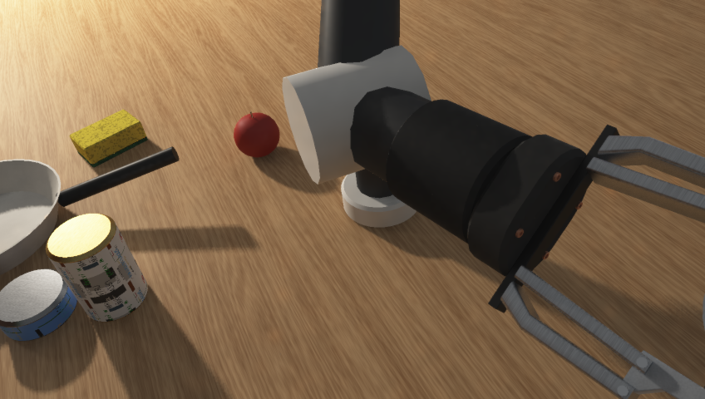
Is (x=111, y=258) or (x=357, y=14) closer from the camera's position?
(x=357, y=14)

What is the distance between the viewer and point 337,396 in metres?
0.547

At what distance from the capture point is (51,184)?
0.818 m

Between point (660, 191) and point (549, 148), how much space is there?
5.5cm

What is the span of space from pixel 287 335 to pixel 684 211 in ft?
1.429

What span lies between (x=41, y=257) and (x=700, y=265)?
810 millimetres

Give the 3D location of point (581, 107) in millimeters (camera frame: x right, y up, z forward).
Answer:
(358, 144, 872)

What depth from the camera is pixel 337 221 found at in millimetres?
734

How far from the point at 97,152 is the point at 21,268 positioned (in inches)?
8.82

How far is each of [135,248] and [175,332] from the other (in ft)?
0.539

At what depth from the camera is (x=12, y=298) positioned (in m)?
0.643

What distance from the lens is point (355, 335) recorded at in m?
0.598

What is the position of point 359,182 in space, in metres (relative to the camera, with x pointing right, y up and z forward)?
(0.009, 0.022, 0.710)

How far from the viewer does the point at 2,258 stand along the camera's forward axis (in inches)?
27.49

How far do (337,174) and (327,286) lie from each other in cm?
28.6

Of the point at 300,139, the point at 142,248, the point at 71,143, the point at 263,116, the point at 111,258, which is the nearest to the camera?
the point at 300,139

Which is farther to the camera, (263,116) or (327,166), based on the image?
(263,116)

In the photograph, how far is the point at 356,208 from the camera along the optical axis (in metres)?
0.705

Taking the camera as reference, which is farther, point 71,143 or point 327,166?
point 71,143

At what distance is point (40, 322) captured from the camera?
62.3cm

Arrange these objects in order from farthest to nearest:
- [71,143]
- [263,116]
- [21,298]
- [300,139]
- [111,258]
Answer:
[71,143], [263,116], [21,298], [111,258], [300,139]

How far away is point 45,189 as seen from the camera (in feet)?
2.728

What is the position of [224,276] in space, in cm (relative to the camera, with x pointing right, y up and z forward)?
(-15.6, -9.4, 68.2)
